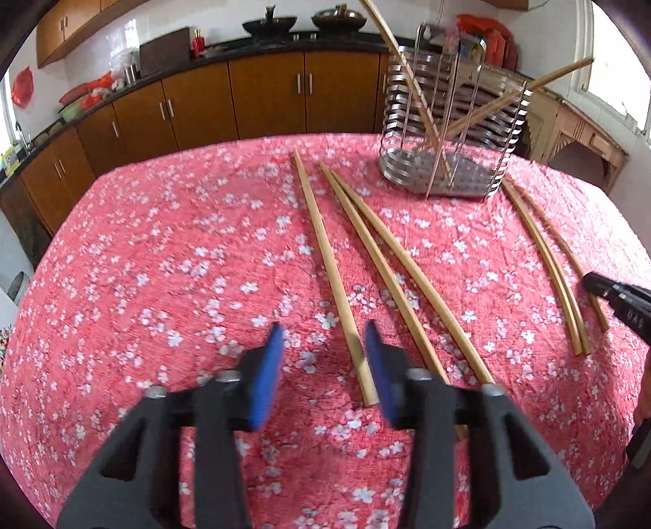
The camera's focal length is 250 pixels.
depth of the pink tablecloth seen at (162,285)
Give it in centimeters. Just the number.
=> 15.2
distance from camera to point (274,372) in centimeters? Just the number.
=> 9.0
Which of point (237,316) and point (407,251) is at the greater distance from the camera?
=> point (407,251)
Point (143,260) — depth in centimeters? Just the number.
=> 16.6
